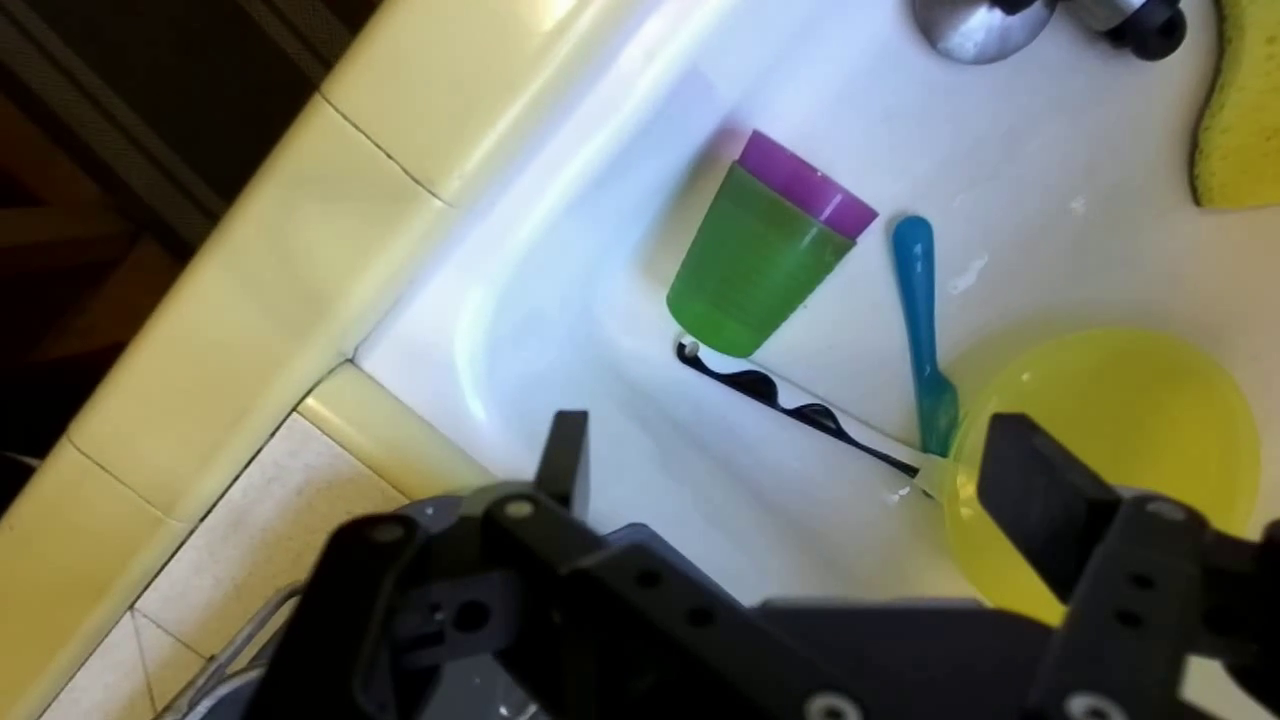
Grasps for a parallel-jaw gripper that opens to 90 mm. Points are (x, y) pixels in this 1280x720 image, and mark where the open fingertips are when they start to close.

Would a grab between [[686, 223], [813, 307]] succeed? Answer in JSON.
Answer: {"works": true}

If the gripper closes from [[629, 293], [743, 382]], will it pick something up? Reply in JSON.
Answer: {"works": false, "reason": "slips"}

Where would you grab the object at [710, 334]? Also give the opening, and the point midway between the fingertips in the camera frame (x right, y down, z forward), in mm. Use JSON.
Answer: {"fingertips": [[685, 206], [825, 306]], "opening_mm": 90, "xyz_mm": [57, -55, 379]}

